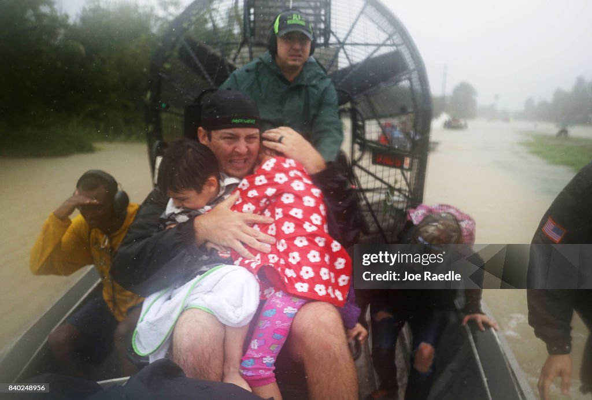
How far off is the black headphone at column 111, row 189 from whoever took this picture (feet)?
6.5
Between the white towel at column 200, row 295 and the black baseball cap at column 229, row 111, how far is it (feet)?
1.9
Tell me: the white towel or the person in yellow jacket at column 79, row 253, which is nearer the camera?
white towel
